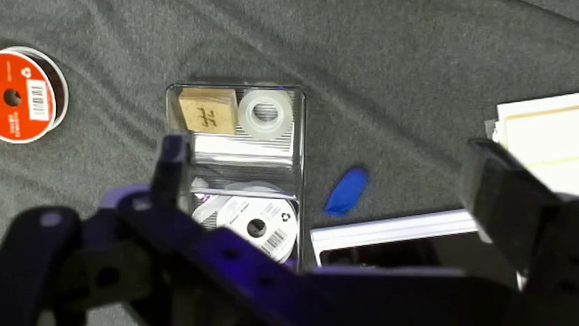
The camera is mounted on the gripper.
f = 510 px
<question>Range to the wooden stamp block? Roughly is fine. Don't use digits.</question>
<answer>Forty-nine centimetres.</answer>
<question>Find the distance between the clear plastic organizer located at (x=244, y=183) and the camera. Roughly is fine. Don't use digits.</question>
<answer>Fifty-three centimetres.</answer>
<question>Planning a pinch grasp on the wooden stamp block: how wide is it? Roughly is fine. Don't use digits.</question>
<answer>Five centimetres.</answer>
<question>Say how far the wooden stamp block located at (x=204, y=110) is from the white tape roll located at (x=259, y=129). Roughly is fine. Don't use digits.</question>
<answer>Six centimetres.</answer>
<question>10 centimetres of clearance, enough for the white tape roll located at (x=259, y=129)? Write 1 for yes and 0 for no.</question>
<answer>1</answer>
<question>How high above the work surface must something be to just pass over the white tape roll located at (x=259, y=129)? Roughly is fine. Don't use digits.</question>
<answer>Two centimetres.</answer>
